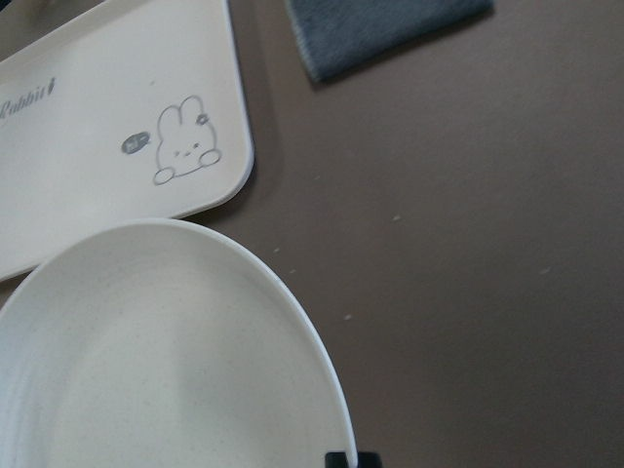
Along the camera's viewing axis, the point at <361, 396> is 25 centimeters out.
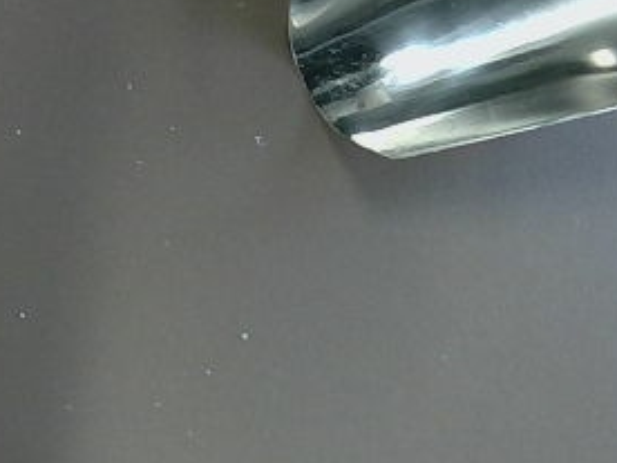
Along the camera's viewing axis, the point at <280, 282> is 33 centimeters out.
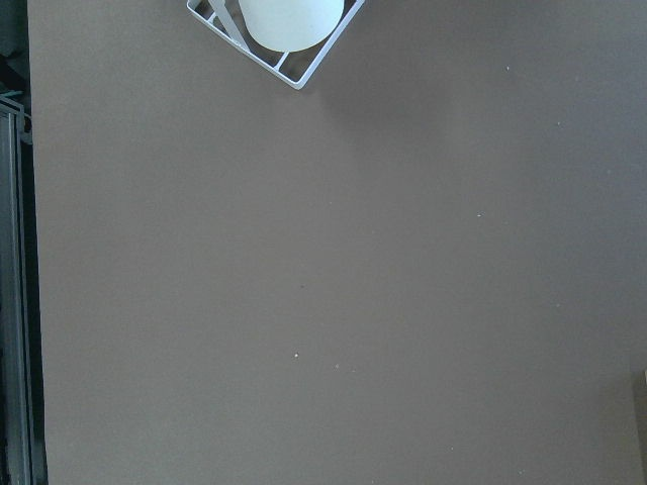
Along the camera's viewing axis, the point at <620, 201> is 40 centimeters out.
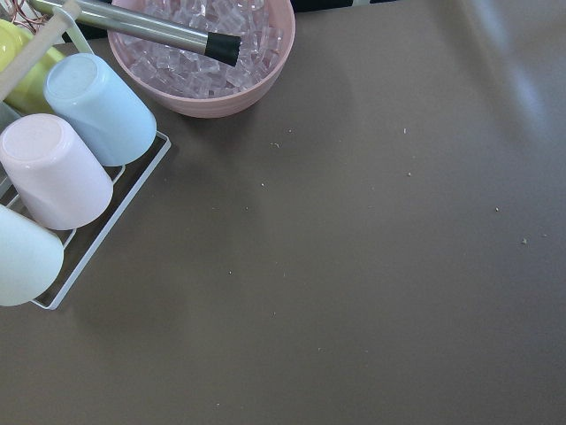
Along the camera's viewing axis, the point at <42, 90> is 34 centimeters out.
